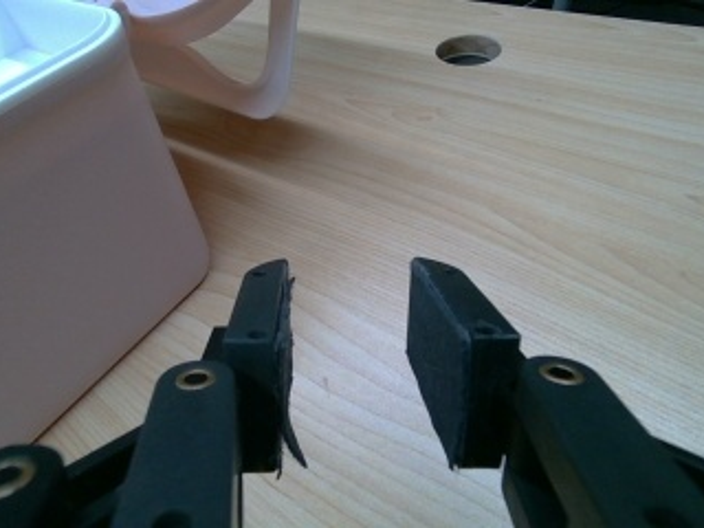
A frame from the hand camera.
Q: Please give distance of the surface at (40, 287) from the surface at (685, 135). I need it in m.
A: 0.351m
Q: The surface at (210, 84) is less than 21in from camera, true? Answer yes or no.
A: Yes
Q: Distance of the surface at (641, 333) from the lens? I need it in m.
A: 0.218m
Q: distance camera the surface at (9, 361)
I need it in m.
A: 0.175m
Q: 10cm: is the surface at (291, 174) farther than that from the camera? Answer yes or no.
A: Yes
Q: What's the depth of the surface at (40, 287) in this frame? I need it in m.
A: 0.174m
